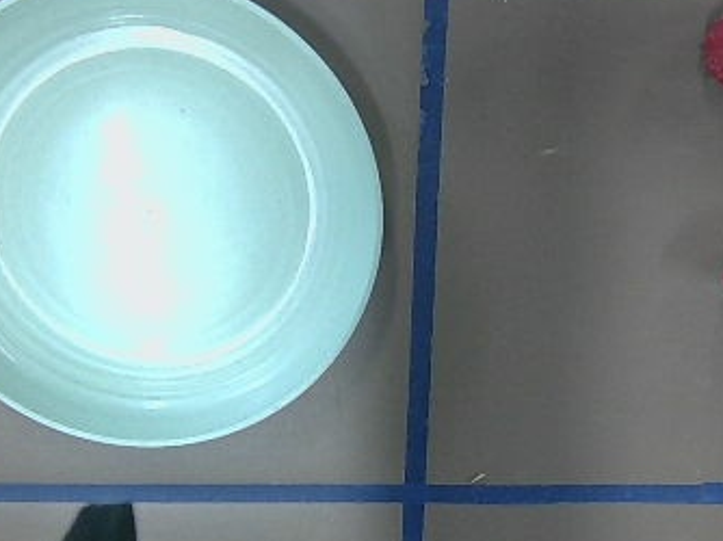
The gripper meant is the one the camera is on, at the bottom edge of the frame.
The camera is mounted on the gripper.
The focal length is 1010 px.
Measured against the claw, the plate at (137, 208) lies left.
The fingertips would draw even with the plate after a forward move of 0.269m.
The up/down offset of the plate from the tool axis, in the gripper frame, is 0.011m up.
